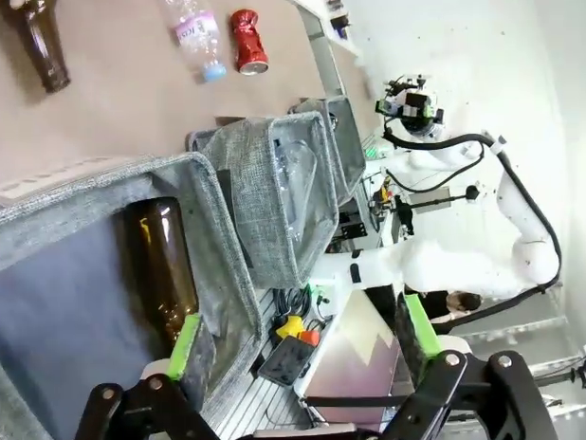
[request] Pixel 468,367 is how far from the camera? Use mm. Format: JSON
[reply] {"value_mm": 90}
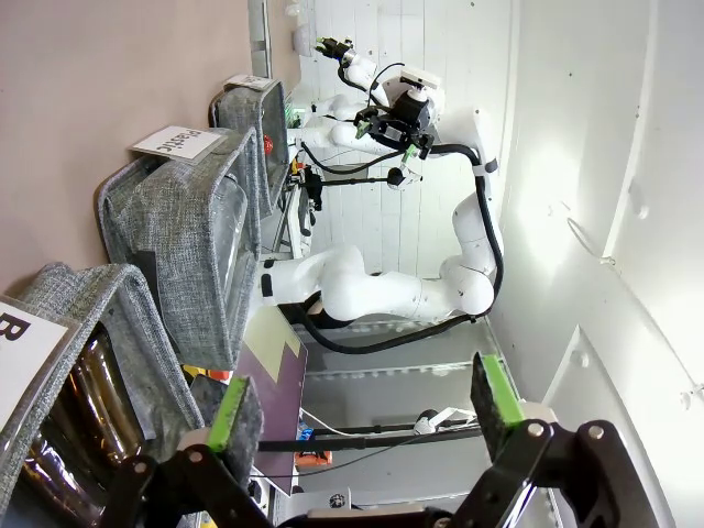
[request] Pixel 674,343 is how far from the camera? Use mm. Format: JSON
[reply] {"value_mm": 1394}
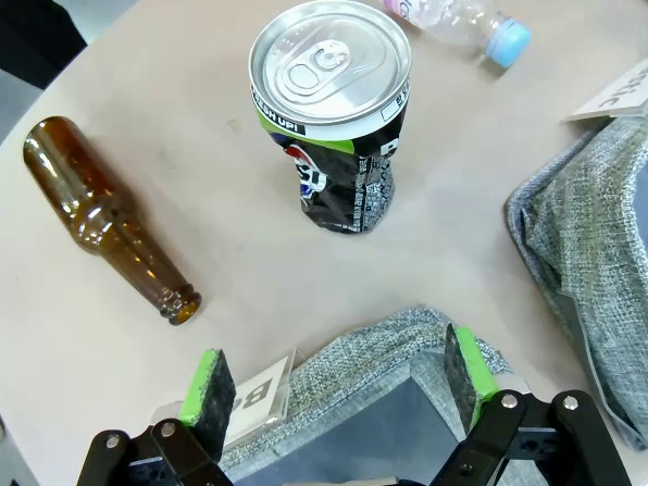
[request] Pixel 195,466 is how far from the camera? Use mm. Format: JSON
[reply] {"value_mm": 76}
